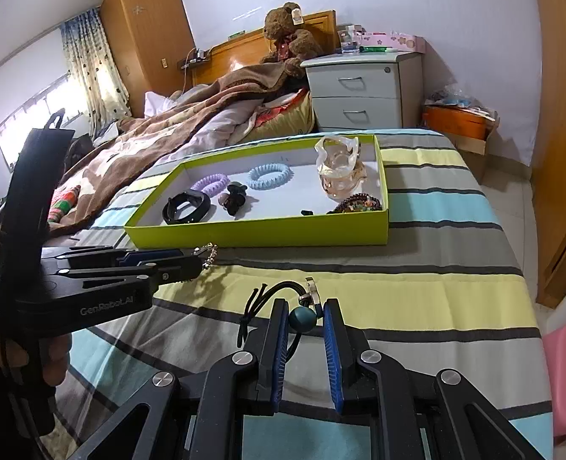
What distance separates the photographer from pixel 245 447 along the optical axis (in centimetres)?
10.6

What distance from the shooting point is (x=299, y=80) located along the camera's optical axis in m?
1.06

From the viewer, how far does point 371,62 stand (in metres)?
0.75

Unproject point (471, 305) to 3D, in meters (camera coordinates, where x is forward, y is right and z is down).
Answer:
(0.131, 0.121, 0.048)

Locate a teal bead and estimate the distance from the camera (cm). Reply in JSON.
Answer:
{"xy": [302, 318], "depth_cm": 11.2}

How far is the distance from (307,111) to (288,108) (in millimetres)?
89

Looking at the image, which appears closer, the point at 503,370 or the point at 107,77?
the point at 503,370

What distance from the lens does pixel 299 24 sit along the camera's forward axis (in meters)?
0.98

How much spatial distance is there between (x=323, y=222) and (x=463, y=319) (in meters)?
0.12

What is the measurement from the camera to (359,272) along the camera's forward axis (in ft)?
0.59

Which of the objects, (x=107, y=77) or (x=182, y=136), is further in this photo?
(x=107, y=77)

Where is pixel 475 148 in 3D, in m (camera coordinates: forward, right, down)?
(0.833, 0.791, -0.356)

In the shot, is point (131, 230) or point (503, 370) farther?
point (131, 230)

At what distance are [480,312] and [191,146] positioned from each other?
0.79 metres

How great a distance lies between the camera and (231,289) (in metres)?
0.20

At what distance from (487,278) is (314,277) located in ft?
0.43

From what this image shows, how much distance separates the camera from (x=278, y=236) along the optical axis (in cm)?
21.1

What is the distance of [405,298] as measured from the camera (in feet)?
0.50
